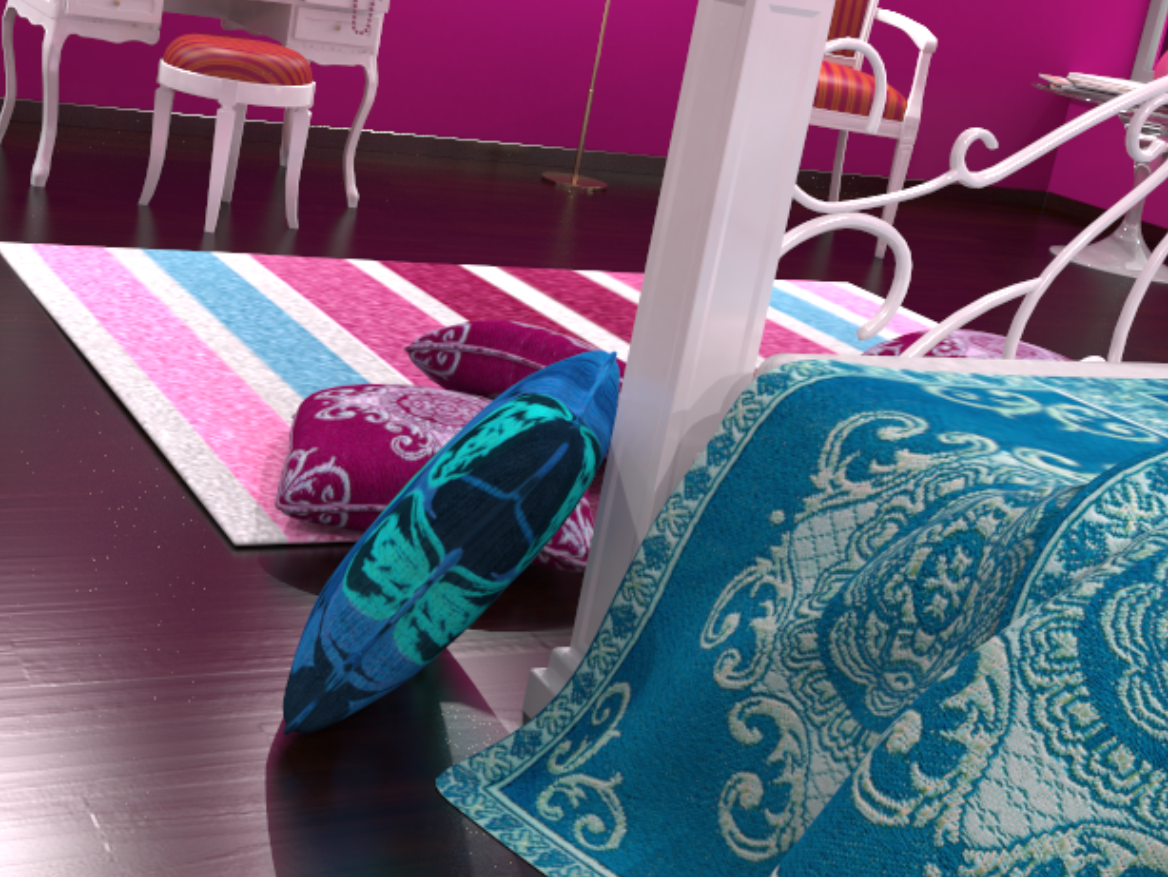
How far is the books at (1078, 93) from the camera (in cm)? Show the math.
Edge pixels: (1051, 86), (1110, 98)
Actual size: about 18.3 cm
Size in the image = sqrt((1110 - 1051)^2 + (98 - 86)^2) = 60 px
Focal length: about 1690 px
Depth = focal length * actual size / size in the image = 1690 * 18.3 / 60 = 515.5 cm
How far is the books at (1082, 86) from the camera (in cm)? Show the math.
Edge pixels: (1036, 79), (1127, 91)
Actual size: about 28.2 cm
Size in the image = sqrt((1127 - 1036)^2 + (91 - 79)^2) = 92 px
Depth = focal length * actual size / size in the image = 1690 * 28.2 / 92 = 518.0 cm
